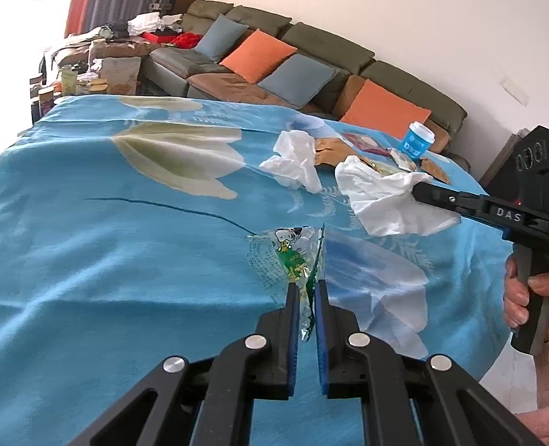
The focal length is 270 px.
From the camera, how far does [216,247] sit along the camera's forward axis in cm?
18.0

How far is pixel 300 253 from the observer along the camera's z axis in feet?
0.495

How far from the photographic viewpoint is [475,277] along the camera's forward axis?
0.272 meters

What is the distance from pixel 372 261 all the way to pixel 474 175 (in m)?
1.787

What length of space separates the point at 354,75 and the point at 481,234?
1.464m

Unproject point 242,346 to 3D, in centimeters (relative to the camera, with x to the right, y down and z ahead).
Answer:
(-1.1, 3.9, 7.6)

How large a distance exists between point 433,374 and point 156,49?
8.259ft

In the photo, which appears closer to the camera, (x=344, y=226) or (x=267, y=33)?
(x=344, y=226)

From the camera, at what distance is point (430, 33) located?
1218 mm

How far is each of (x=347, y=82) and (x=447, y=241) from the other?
149.1 centimetres

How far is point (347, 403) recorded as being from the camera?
0.121 m

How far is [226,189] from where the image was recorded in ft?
0.753

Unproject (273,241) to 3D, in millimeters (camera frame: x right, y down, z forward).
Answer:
(-1, 11, 156)

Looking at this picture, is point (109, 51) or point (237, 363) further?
point (109, 51)

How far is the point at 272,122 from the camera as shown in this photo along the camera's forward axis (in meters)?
0.366

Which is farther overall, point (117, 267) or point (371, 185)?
point (371, 185)

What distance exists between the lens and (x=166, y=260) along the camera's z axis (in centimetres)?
15.7
